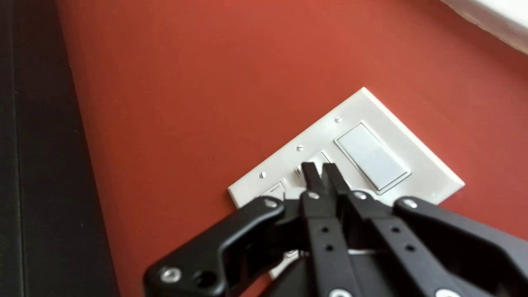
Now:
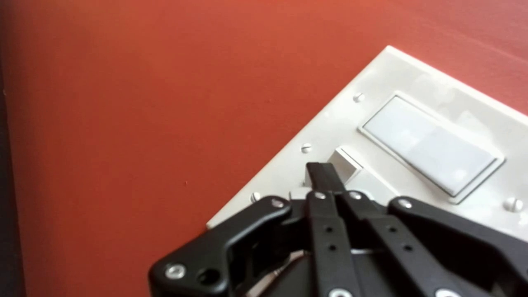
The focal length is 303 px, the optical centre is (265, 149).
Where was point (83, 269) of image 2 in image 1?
[139, 207]
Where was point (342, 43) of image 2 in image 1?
[335, 78]
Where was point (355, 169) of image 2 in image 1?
hidden
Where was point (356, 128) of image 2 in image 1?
[333, 140]
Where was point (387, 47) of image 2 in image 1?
[363, 87]
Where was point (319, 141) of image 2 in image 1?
[308, 144]
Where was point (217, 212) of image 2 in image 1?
[235, 181]
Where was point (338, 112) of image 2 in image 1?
[323, 127]
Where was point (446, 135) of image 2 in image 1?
[383, 153]
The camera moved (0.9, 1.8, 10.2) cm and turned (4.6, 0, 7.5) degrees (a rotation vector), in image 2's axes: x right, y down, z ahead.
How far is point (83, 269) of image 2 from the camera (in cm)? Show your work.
Same point in image 1: (139, 207)
Lens distortion: small
Without the rotation = (139, 207) rotated by (-4.6, 0, -7.5) degrees = (147, 249)
Disparity in x = 147 - 83 = 64 px
Pixels from centre = 147 - 265 = -118 px
Depth = (focal length * move right - pixels from centre * move ahead) / disparity = (303 * 0.9 - (-118) * 10.2) / 64 = (272.7 - (-1203.6)) / 64 = 1476.3 / 64 = 23.1 cm
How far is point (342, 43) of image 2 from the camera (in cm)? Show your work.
Same point in image 1: (335, 78)
Lens distortion: small
Without the rotation = (335, 78) rotated by (-4.6, 0, -7.5) degrees = (326, 95)
Disparity in y = 95 - 43 = 52 px
Pixels from centre = 95 - 149 = -54 px
Depth = (focal length * move down - pixels from centre * move ahead) / disparity = (303 * 1.8 - (-54) * 10.2) / 52 = (545.4 - (-550.8)) / 52 = 1096.2 / 52 = 21.1 cm
